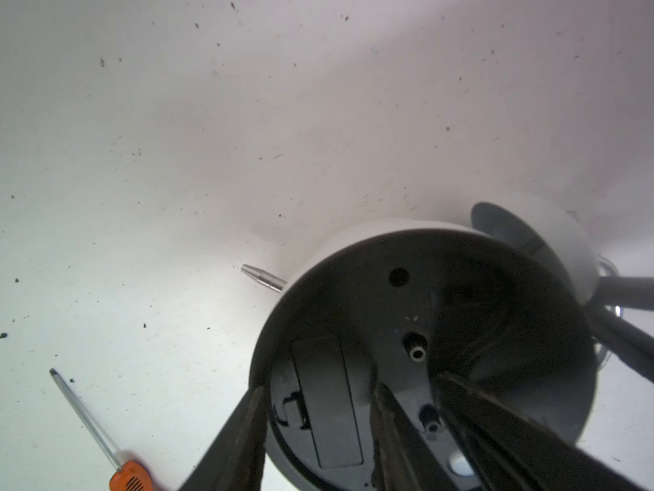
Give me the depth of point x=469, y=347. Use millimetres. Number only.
94

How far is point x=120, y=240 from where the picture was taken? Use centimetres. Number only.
13.4

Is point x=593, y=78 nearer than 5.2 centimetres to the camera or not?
nope

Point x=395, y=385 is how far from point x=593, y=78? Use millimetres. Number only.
137

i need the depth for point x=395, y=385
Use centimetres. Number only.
9.9

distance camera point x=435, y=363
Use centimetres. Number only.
9.7

